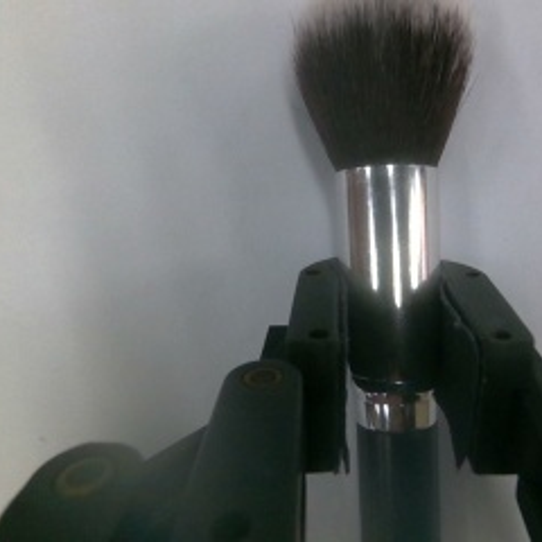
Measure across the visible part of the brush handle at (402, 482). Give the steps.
Actual size ≈ 1.3 cm
Edges: (361, 484), (437, 482)
Apparent size = √((437 − 361)² + (484 − 482)²) = 76 px
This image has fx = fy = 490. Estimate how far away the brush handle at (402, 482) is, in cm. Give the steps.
Distance from the camera = focal length × actual size ÷ apparent size = 490 × 1.3 ÷ 76 = 8.4 cm
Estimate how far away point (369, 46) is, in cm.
7.4
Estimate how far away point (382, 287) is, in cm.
7.9
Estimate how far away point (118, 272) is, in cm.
11.1
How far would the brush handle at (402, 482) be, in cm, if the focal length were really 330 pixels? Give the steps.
Distance from the camera = focal length × actual size ÷ apparent size = 330 × 1.3 ÷ 76 = 5.6 cm
